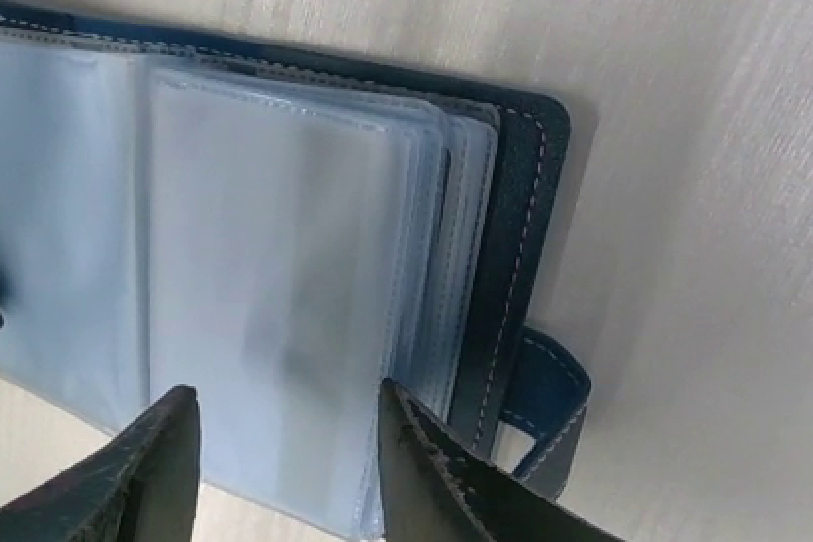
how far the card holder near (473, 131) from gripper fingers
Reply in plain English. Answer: About 0.060 m.
